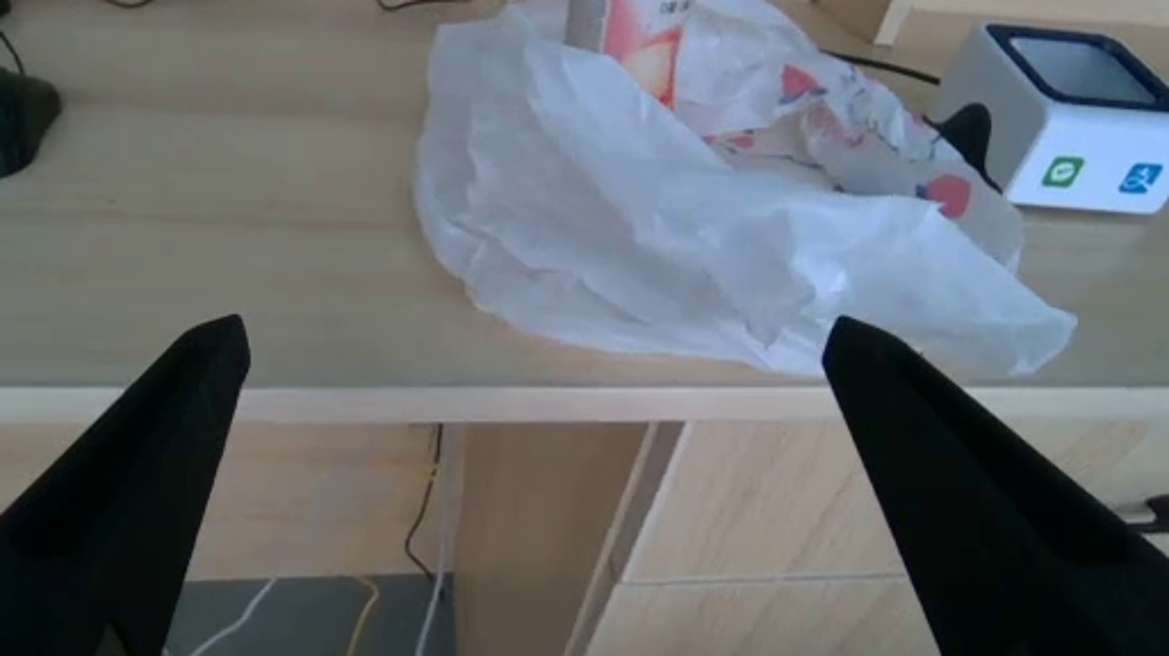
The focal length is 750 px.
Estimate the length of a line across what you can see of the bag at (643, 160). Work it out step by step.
Physical span ≈ 28.6 cm
Edge pixels: (423, 134), (1011, 205)
Span in the image = √((1011 - 423)² + (205 - 134)²) = 592 px
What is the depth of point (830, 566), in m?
0.406
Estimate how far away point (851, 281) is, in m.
0.240
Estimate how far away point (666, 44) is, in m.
0.341
